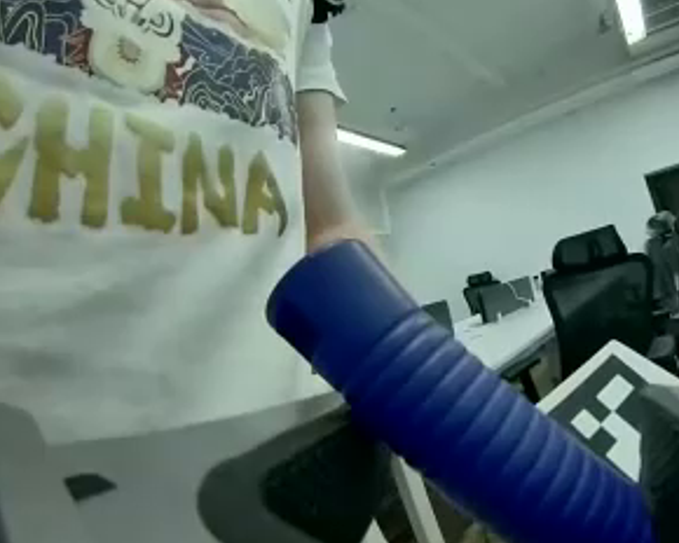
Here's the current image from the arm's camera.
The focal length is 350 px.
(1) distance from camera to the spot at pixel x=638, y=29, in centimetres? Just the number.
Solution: 188.4
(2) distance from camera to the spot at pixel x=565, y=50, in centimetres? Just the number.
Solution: 323.2
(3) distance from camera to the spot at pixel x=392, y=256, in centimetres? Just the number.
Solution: 632.4
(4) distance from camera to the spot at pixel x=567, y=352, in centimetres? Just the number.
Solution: 146.4
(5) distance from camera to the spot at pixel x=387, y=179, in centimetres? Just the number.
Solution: 611.6
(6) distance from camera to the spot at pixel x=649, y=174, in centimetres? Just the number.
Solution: 299.7
